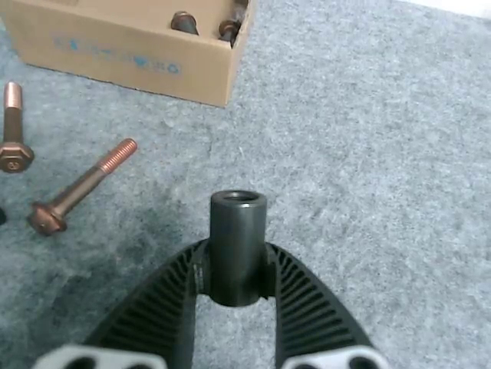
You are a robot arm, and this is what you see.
What is the longest dimension of the black sleeve, in centimetres? Roughly is fine. Tell me briefly. Around 4 cm, longest side.
Looking at the picture, what's the actual width of the black sleeve, in centimetres? Roughly is fine. Answer in a sentence. I'd estimate 2 cm.
